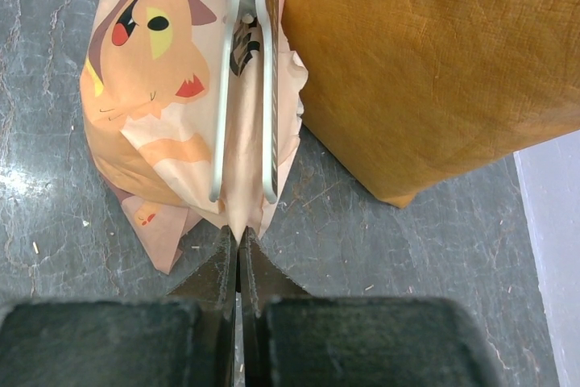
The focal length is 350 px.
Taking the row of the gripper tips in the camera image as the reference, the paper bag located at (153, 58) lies above it.
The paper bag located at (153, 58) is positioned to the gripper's left.
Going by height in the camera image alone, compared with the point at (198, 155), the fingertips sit lower.
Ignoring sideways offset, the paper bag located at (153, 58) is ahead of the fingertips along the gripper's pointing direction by 86 millimetres.
